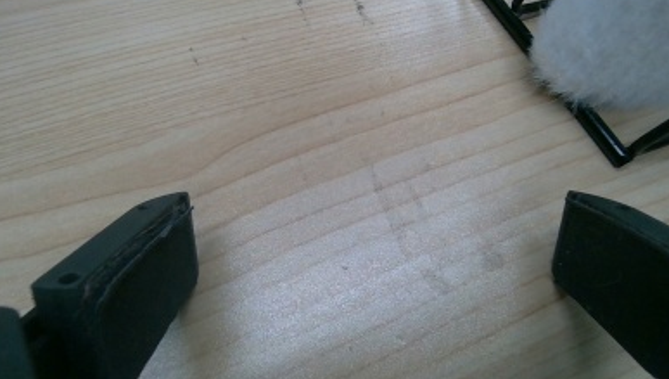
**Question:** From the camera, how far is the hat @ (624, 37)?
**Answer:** Around 3.8 inches.

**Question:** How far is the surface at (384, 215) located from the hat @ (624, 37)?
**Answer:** That's roughly 3.1 inches.

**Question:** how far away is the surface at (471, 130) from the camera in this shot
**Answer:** Close to 4.6 inches.

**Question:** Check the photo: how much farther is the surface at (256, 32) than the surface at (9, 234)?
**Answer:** It's 1.3 inches deeper.

